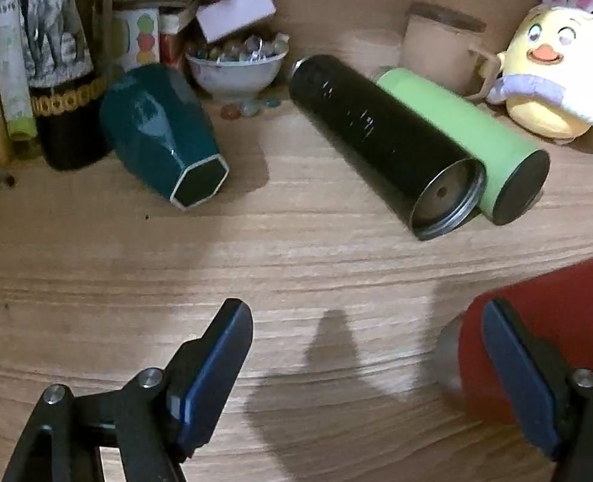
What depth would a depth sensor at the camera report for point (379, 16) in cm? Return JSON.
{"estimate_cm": 36.9}
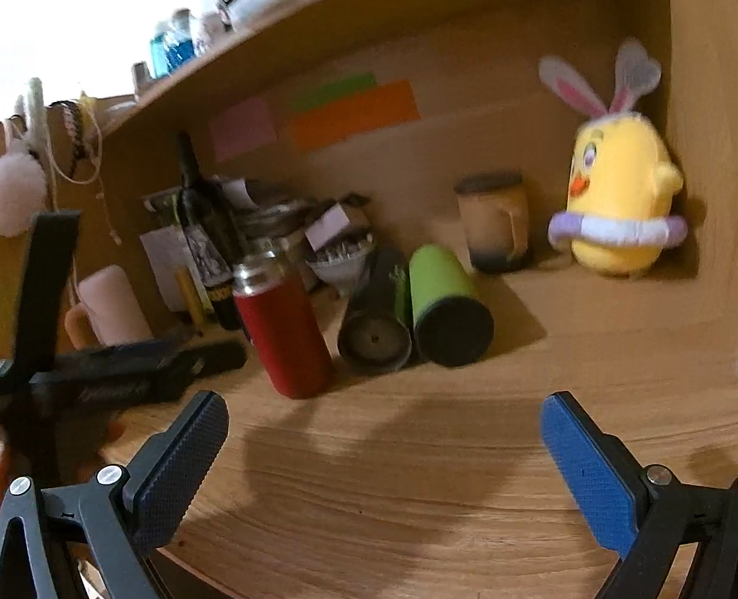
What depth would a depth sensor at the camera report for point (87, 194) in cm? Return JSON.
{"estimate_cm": 44.4}
